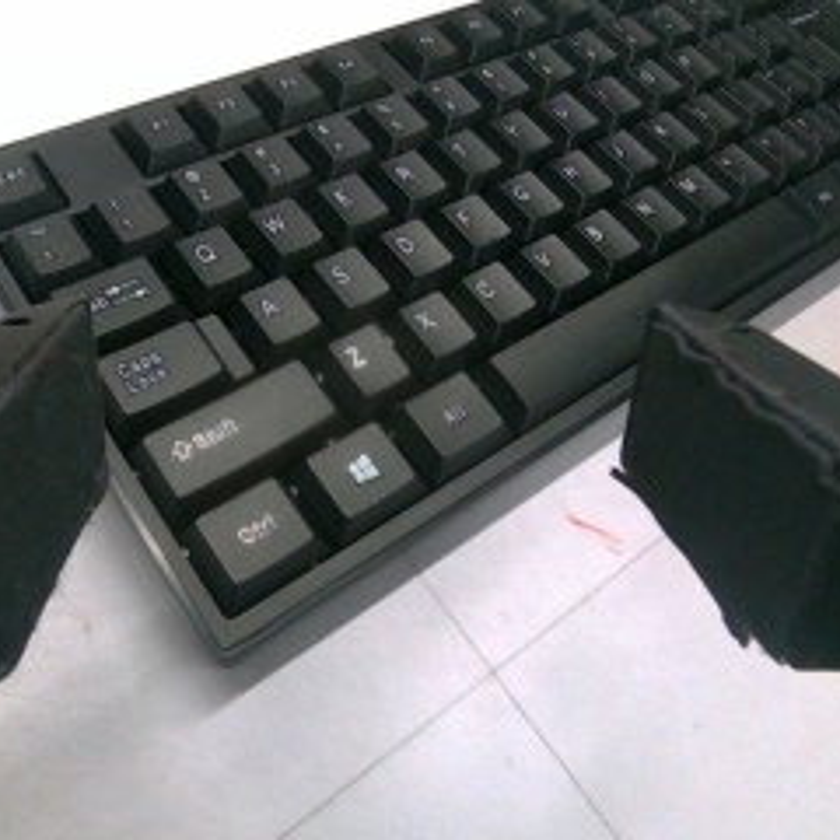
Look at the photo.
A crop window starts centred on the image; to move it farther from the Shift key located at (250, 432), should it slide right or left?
right
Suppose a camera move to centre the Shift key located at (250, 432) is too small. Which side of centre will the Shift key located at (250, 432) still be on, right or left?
left
